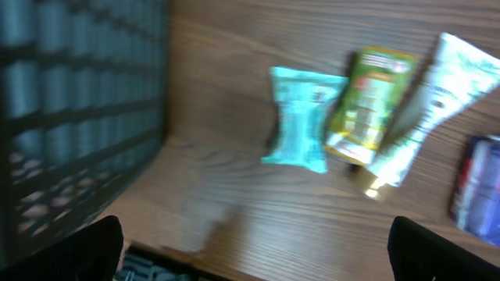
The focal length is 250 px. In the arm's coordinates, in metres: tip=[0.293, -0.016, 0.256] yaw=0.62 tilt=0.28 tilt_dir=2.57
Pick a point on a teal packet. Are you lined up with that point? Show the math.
Teal packet: pixel (308, 90)
Going straight down, the gripper lands at: (271, 129)
Offset right in the image ≈ 0.045 m
Offset up in the image ≈ 0.053 m
Image right, in the arm's axes = (cos(yaw), sin(yaw)) = (cos(0.62), sin(0.62)) = (0.814, 0.581)
Image up, in the arm's axes = (-sin(yaw), cos(yaw)) = (-0.581, 0.814)
Move = offset right × image right + offset up × image up = 0.045 × (0.814, 0.581) + 0.053 × (-0.581, 0.814) = (0.006, 0.069) m
Target = tip + move = (0.293, -0.016) + (0.006, 0.069) = (0.299, 0.053) m
Length of the move = √(0.006² + 0.069²) = 0.069 m
Lined up (within 0.02 m)? 0.069 ≥ 0.02, so no
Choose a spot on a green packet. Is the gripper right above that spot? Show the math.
Green packet: pixel (384, 65)
Going straight down, the gripper lands at: (271, 129)
Offset right in the image ≈ 0.124 m
Offset up in the image ≈ 0.080 m
Image right, in the arm's axes = (cos(yaw), sin(yaw)) = (cos(0.62), sin(0.62)) = (0.814, 0.581)
Image up, in the arm's axes = (-sin(yaw), cos(yaw)) = (-0.581, 0.814)
Move = offset right × image right + offset up × image up = 0.124 × (0.814, 0.581) + 0.080 × (-0.581, 0.814) = (0.054, 0.137) m
Target = tip + move = (0.293, -0.016) + (0.054, 0.137) = (0.347, 0.121) m
Length of the move = √(0.054² + 0.137²) = 0.147 m
Lined up (within 0.02 m)? 0.147 ≥ 0.02, so no
